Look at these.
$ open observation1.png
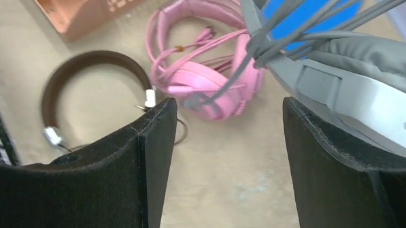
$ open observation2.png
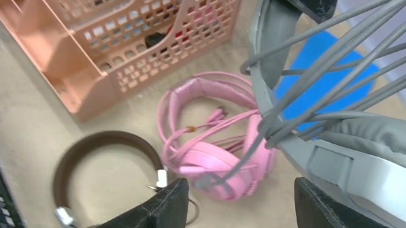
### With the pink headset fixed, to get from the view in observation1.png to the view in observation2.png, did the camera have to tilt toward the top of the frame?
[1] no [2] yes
[2] yes

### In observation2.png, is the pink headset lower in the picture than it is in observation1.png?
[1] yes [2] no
[1] yes

